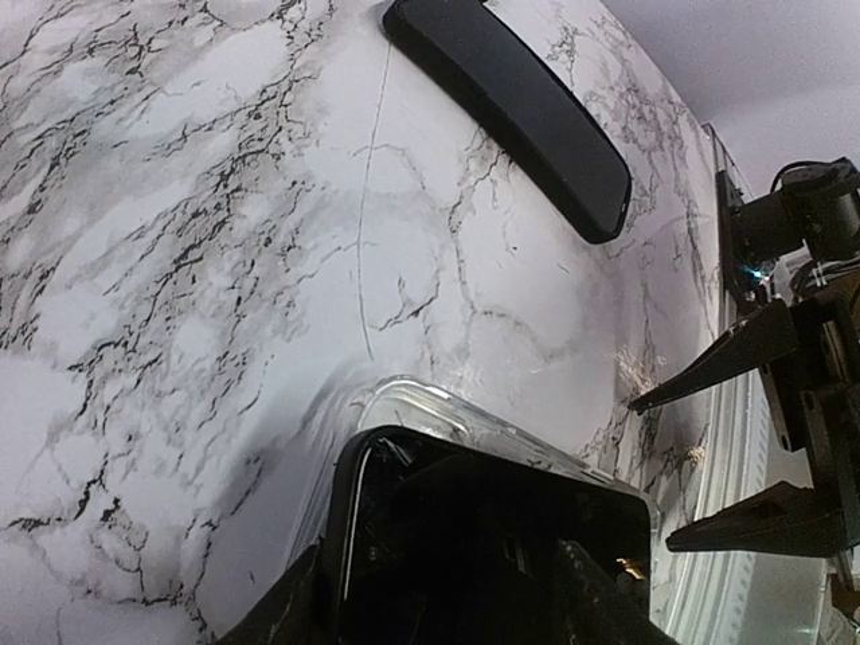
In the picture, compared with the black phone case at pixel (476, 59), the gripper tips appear lower.
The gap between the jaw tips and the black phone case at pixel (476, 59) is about 194 mm.
